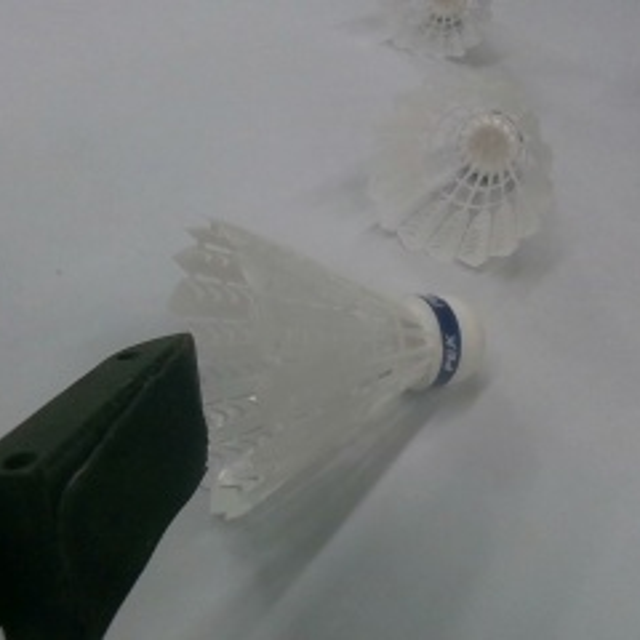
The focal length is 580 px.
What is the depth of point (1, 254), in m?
0.180
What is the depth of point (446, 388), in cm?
17.0
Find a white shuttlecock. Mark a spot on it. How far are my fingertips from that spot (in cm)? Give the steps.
Where the fingertips would meet: pixel (457, 358), depth ≈ 11.4 cm
White shuttlecock: pixel (433, 33), depth ≈ 34.7 cm
Forward = object depth - fingertip depth = 34.7 - 11.4 = 23.3 cm
Right of the fingertips ≈ 0.5 cm
Down from the fingertips ≈ -18.0 cm
Distance = sqrt(forward^2 + right^2 + down^2) = sqrt(23.3^2 + 0.5^2 + (-18.0)^2) = 29.4 cm
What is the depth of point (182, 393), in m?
0.083
